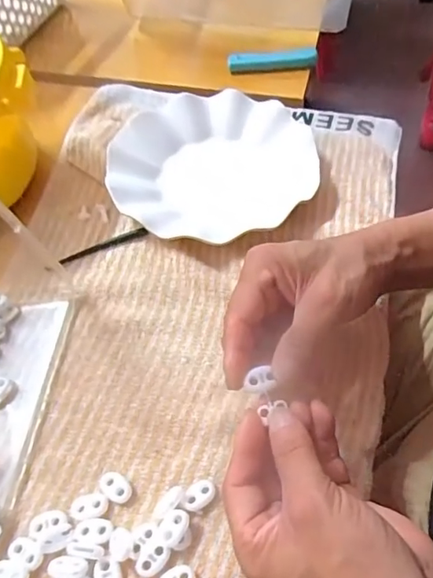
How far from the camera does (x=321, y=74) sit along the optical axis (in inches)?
56.72

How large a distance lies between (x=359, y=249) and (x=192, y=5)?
0.486 m

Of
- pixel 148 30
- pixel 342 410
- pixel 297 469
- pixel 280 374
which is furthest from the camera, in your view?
pixel 148 30

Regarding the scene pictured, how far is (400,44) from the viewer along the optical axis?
138.9 centimetres

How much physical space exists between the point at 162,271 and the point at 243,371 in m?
0.157

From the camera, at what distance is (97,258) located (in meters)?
0.436

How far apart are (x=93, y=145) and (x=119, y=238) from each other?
0.121m

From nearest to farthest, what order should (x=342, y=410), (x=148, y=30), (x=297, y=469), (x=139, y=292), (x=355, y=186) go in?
1. (x=297, y=469)
2. (x=342, y=410)
3. (x=139, y=292)
4. (x=355, y=186)
5. (x=148, y=30)

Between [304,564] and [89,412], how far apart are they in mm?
197

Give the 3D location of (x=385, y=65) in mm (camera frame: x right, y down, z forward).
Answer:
(482, -615, 1408)

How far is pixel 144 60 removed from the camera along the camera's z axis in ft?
2.100

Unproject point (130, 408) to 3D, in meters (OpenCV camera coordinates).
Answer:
(-0.060, 0.086, 0.351)

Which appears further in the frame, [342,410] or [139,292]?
[139,292]

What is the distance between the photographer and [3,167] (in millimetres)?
440

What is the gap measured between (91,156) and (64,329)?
0.192m

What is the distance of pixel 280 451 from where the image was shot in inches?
9.83

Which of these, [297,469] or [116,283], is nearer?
[297,469]

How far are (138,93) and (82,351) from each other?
0.313m

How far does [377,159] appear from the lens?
47.8 centimetres

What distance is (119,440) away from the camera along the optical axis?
1.110ft

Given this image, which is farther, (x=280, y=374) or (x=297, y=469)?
(x=280, y=374)

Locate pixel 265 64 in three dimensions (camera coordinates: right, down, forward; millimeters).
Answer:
(59, -243, 574)

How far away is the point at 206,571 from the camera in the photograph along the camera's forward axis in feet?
0.914
